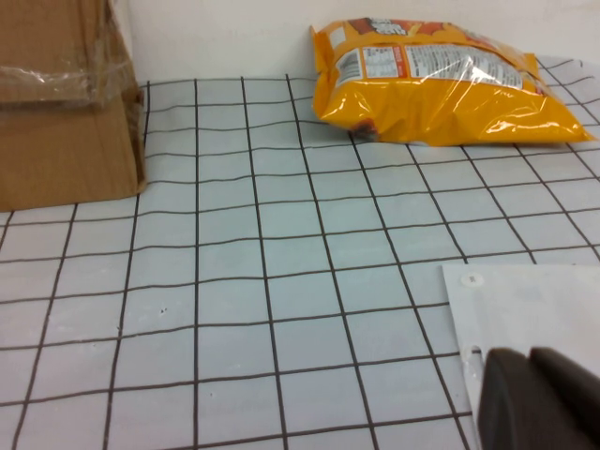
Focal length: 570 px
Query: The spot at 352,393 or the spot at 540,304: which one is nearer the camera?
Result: the spot at 352,393
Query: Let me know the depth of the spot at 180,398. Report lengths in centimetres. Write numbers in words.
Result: thirty-four centimetres
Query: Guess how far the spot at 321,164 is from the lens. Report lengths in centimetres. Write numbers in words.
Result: fifty-two centimetres
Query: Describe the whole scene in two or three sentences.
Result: A shiny orange bag with printed labels lies against a pale wall at the back of a white surface marked with dark grid lines. A brown cardboard box with clear tape stands at the left. A plain white flat piece lies at the right, with a dark, blurry shape in front of it at the bottom edge.
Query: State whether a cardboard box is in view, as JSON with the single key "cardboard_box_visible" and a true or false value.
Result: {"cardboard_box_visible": true}
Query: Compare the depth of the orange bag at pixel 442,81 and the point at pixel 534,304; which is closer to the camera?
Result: the point at pixel 534,304
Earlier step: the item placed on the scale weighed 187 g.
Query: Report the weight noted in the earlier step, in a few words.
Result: 187 g
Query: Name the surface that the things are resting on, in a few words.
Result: White surface with dark grid lines
